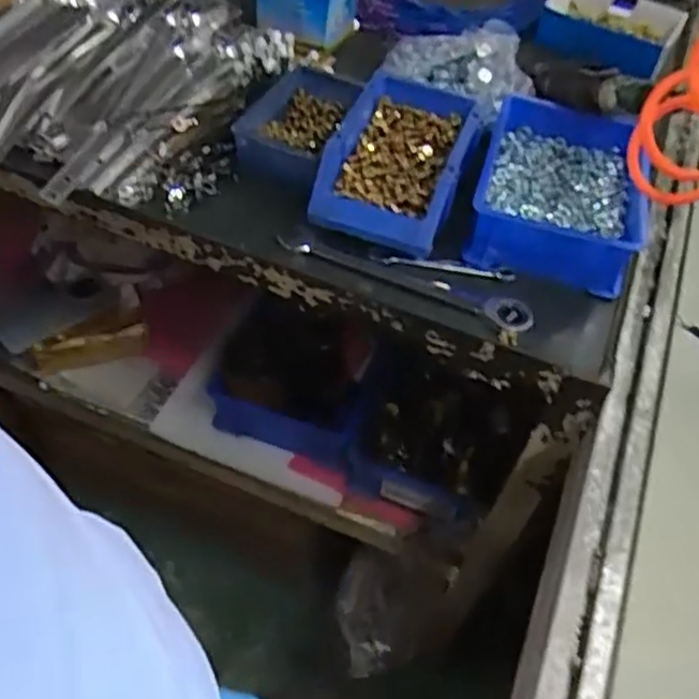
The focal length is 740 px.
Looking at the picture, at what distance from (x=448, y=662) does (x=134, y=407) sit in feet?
2.036

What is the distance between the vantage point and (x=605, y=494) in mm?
543

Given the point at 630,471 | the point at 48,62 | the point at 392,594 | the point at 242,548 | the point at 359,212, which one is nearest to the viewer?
the point at 630,471

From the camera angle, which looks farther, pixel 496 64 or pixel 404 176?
pixel 496 64

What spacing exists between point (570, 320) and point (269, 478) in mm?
499

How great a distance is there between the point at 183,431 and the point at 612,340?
0.605 m

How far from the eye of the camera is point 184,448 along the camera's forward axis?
100.5 cm

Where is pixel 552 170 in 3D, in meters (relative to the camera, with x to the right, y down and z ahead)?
(0.200, -0.176, 0.727)

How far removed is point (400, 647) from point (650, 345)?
0.698 meters

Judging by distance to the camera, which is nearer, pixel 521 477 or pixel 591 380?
pixel 591 380

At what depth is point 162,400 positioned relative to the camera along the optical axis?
3.375ft

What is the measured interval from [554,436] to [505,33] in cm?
45.5

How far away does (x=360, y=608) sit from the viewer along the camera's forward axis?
3.715 feet

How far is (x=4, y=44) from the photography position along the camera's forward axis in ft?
2.690

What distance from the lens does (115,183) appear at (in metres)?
0.688

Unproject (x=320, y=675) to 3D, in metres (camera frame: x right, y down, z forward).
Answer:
(-0.049, 0.547, 1.234)

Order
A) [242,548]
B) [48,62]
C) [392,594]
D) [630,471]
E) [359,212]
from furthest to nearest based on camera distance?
[242,548], [392,594], [48,62], [359,212], [630,471]

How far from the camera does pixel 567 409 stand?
2.001 ft

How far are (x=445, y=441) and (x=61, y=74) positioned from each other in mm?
622

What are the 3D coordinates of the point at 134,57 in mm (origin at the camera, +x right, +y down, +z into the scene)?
(-239, -324, 818)

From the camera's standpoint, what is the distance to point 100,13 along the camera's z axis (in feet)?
2.623

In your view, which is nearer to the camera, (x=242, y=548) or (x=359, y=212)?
(x=359, y=212)

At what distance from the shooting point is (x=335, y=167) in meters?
0.643
